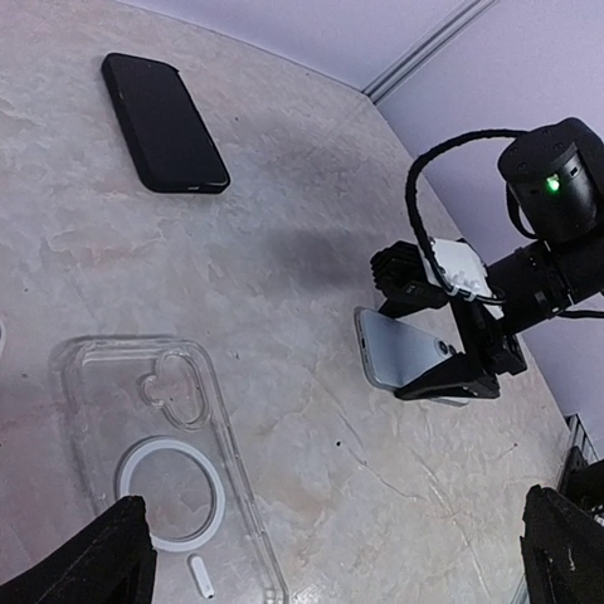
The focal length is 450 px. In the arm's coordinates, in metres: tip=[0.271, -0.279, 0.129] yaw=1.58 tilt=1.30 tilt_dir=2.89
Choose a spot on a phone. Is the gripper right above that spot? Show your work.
Phone: at (171, 145)
Where the gripper would land: (149, 562)
Gap right in the picture: about -0.061 m, ignoring height (the point only appears right of the landing spot because of the viewpoint)
Gap up in the picture: about 0.261 m
Picture right, in the arm's axes = (cos(yaw), sin(yaw)) = (cos(1.58), sin(1.58)) = (-0.009, 1.000)
Picture up, in the arm's axes = (-sin(yaw), cos(yaw)) = (-1.000, -0.009)
Move = gap right * picture right + gap up * picture up = -0.061 * (-0.009, 1.000) + 0.261 * (-1.000, -0.009) = (-0.260, -0.063) m
Target = tip + move = (0.271, -0.279) + (-0.260, -0.063) = (0.011, -0.342) m
Length of the move = sqrt((-0.260)^2 + (-0.063)^2) = 0.268 m
Lined up (within 0.02 m)? 0.268 >= 0.02, so no
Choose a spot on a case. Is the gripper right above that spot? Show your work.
Case: at (135, 390)
Where the gripper would land: (149, 562)
Gap right in the picture: about -0.023 m
Gap up in the picture: about 0.080 m
Picture right, in the arm's axes = (cos(yaw), sin(yaw)) = (cos(1.58), sin(1.58)) = (-0.009, 1.000)
Picture up, in the arm's axes = (-sin(yaw), cos(yaw)) = (-1.000, -0.009)
Move = gap right * picture right + gap up * picture up = -0.023 * (-0.009, 1.000) + 0.080 * (-1.000, -0.009) = (-0.080, -0.024) m
Target = tip + move = (0.271, -0.279) + (-0.080, -0.024) = (0.191, -0.303) m
Length of the move = sqrt((-0.080)^2 + (-0.024)^2) = 0.084 m
Lined up (within 0.02 m)? 0.084 >= 0.02, so no
